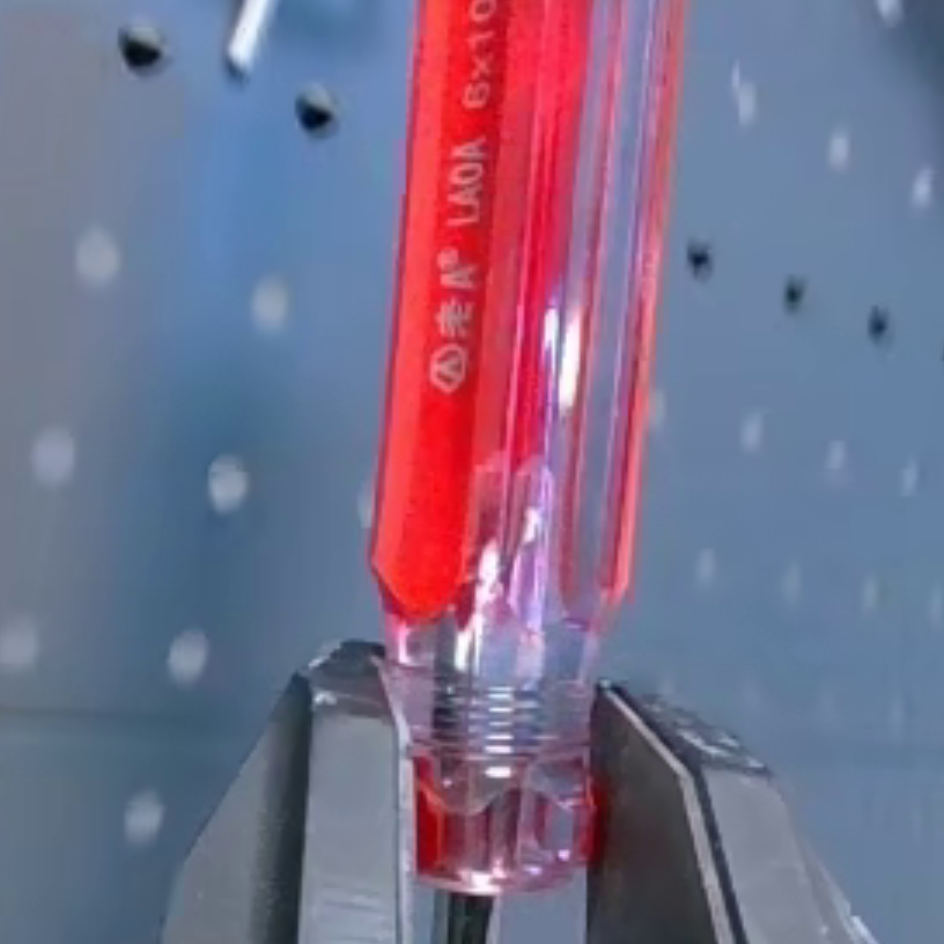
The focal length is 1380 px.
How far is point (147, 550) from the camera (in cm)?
17.0
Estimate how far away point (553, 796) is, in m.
0.17
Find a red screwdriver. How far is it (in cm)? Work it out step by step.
Position in the image: (529, 289)
Opposite edges: (384, 450), (636, 472)
Apparent size = √((636 - 384)² + (472 - 450)²) = 253 px
Physical size ≈ 3.2 cm
Depth = focal length × physical size / apparent size = 1380 × 3.2 / 253 = 17.5 cm
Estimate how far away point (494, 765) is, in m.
0.17
